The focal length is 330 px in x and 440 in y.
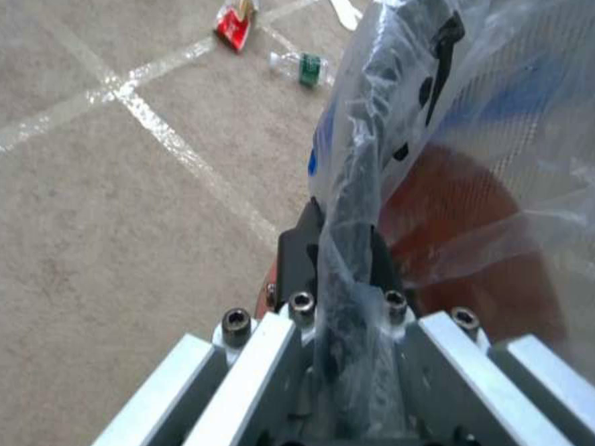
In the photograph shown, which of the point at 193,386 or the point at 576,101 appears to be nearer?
the point at 193,386

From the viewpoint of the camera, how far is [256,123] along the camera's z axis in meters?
0.83

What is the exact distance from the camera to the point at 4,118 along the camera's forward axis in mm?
601

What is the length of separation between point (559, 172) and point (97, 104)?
0.79 m

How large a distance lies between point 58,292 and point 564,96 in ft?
1.98

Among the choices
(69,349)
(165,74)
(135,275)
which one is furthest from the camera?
(165,74)

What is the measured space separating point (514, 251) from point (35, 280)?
59.8 centimetres

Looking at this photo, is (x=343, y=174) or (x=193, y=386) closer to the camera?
(x=193, y=386)

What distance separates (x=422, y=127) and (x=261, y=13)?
45.76 inches

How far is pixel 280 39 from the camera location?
3.590 feet

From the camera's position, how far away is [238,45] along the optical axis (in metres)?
0.96

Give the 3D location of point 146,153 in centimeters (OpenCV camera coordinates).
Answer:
(-31.2, -10.9, 67.2)

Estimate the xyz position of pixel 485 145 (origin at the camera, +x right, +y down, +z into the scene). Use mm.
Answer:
(100, -31, 173)

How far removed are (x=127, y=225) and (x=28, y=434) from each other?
0.873 ft

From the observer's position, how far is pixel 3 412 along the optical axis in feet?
1.31

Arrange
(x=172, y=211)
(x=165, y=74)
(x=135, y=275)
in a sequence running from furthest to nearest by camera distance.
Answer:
(x=165, y=74) → (x=172, y=211) → (x=135, y=275)

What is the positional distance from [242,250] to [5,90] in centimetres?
52.5

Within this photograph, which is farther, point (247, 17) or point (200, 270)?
point (247, 17)

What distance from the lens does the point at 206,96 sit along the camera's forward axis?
2.699ft

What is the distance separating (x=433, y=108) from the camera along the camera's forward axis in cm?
13.2

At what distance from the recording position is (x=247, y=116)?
2.751 feet

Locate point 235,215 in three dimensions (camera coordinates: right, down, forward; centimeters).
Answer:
(-12.5, -1.1, 66.6)

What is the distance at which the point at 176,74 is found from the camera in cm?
82.9
